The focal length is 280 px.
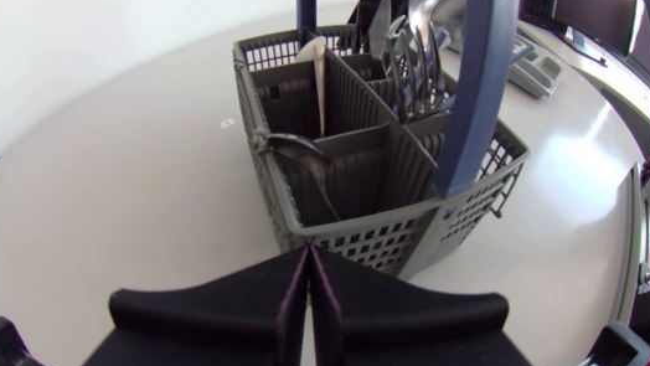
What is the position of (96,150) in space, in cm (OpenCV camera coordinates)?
(-33.6, -4.6, 31.2)

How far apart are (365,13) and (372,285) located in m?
0.26

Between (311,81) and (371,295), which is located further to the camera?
(311,81)

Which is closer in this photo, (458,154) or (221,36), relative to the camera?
(458,154)

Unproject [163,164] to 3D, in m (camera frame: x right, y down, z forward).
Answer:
(-0.191, -0.021, 0.293)

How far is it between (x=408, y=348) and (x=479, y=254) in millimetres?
226

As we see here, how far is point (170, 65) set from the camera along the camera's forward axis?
480mm

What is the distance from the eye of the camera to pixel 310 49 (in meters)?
0.22

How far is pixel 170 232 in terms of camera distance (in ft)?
0.77

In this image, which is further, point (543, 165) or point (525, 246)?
point (543, 165)

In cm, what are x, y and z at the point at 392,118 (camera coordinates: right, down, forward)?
(4.4, -4.1, 17.5)

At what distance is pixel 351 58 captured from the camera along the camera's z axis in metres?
0.23

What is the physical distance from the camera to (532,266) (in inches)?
8.29

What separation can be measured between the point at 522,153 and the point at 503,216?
0.12m

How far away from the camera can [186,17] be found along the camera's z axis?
513 mm

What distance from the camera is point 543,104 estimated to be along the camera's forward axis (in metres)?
0.41

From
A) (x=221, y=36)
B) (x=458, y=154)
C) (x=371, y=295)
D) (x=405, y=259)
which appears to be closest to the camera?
(x=371, y=295)

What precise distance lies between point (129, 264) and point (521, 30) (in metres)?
1.50

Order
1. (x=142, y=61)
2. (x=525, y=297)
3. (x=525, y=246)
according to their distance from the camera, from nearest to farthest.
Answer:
(x=525, y=297) → (x=525, y=246) → (x=142, y=61)

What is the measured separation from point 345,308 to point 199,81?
474 millimetres

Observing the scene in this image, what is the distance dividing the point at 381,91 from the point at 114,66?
0.60 m

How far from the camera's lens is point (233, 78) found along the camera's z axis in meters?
0.42

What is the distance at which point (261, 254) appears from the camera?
225 mm
